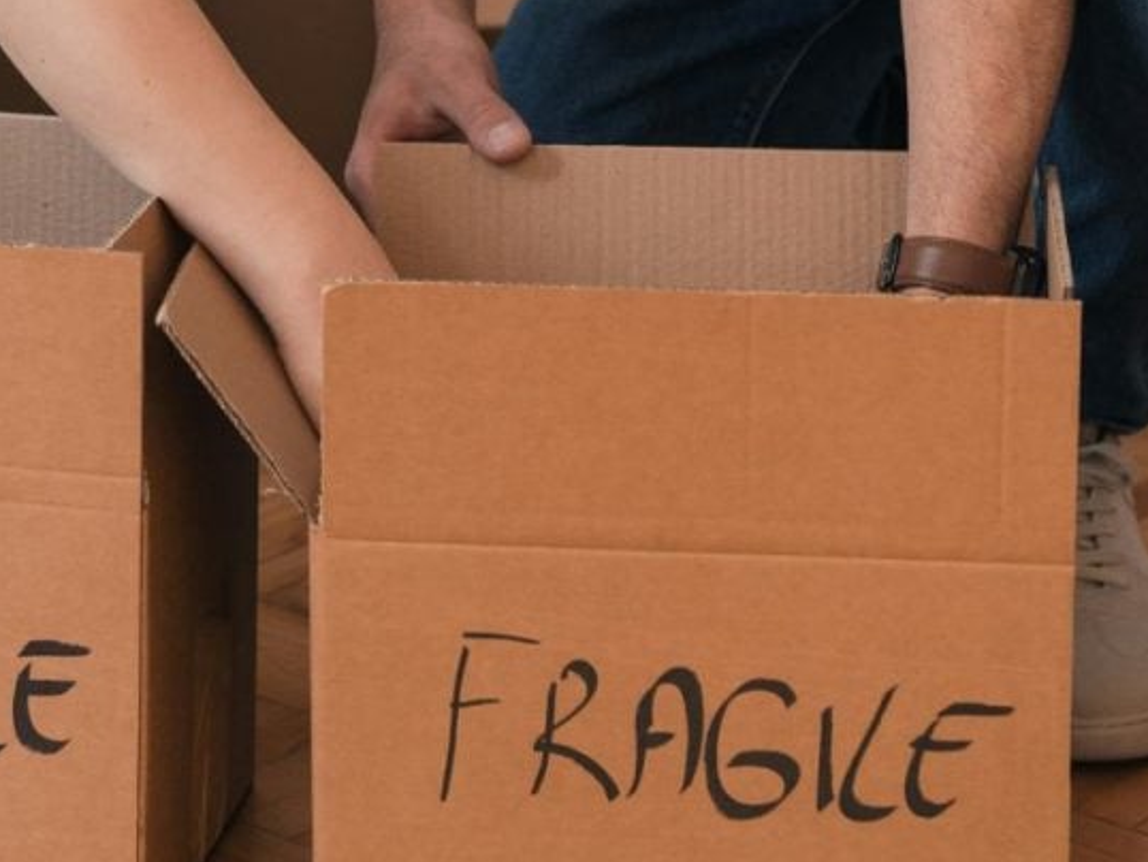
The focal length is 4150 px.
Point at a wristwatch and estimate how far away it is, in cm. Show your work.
Position in the image: (957, 267)
Edge pixels: (882, 263), (1040, 272)
Apparent span = sqrt((1040 - 882)^2 + (272 - 263)^2) = 158 px
Real span: about 7.6 cm
Distance from the camera = focal length * real span / apparent span = 4150 * 7.6 / 158 = 199.6 cm
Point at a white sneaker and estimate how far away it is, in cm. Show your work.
Position in the image: (1123, 624)
Edge pixels: (1097, 427), (1136, 756)
Apparent span = sqrt((1136 - 1097)^2 + (756 - 427)^2) = 331 px
Real span: about 17.7 cm
Distance from the camera = focal length * real span / apparent span = 4150 * 17.7 / 331 = 221.9 cm
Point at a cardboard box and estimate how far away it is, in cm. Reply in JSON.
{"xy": [679, 598], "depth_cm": 186.3}
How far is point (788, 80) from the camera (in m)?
2.469
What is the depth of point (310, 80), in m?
2.761
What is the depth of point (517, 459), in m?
1.852
